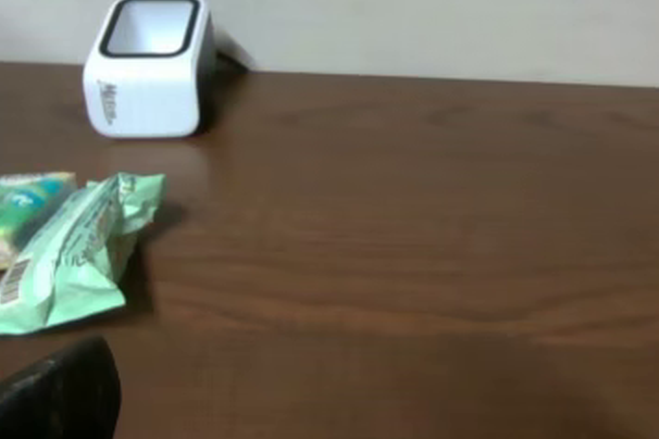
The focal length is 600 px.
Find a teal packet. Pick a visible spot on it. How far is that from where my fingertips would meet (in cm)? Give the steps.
Where the fingertips would meet: at (411, 388), depth ≈ 9.5 cm
Teal packet: at (58, 284), depth ≈ 29.8 cm
Ahead = object depth − fingertip depth = 29.8 − 9.5 = 20.3 cm
Right of the fingertips ≈ -17.7 cm
Down from the fingertips ≈ 2.3 cm
Total distance = √(ahead² + right² + down²) = √(20.3² + (-17.7)² + 2.3²) = 27.0 cm
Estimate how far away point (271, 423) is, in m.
0.271
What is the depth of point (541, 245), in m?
0.384
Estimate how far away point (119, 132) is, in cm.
48.7
